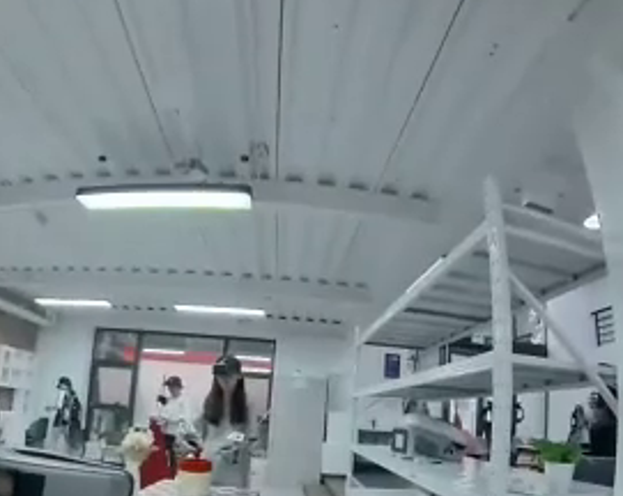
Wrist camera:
> In this picture, how far from the camera is the spot at pixel (139, 318)? Answer in centimeters. A rough figure will do. Use a full sentence.
The spot at pixel (139, 318) has a depth from the camera of 492 centimetres.
> What's the camera's distance to the spot at pixel (465, 132)? Answer in centimeters. A rough figure will do. Use a full sentence.
The spot at pixel (465, 132) has a depth from the camera of 211 centimetres.
> Find which of the spot at pixel (497, 329) and the spot at pixel (102, 357) lies farther from the camera. Use a full sentence.
Between the spot at pixel (497, 329) and the spot at pixel (102, 357), the greater distance from the camera belongs to the spot at pixel (102, 357).
> Checking: how far is the spot at pixel (293, 155) from the spot at pixel (102, 357)? Answer in centimeters. A rough figure will do. Use a full sentence.
The spot at pixel (293, 155) and the spot at pixel (102, 357) are 420 centimetres apart.
> From the camera's point of view, is the spot at pixel (274, 93) more than 400 centimetres away? Yes or no?
No.
> Find the depth of the spot at pixel (483, 125). Answer in centimeters. A rough figure will do. Use a full sentence.
In this image, the depth of the spot at pixel (483, 125) is roughly 204 centimetres.
> How far into the scene is the spot at pixel (293, 155), counting from the camera? Answer in centimeters. A rough figure will do. Use a full sentence.
From the viewpoint of this photo, the spot at pixel (293, 155) is 244 centimetres away.
> Could you tell me how far apart the spot at pixel (139, 318) and the spot at pixel (497, 329) really are? Answer in centimeters. A rough figure will do. Use a full sentence.
Taking depth into account, the spot at pixel (139, 318) and the spot at pixel (497, 329) are 516 centimetres apart.
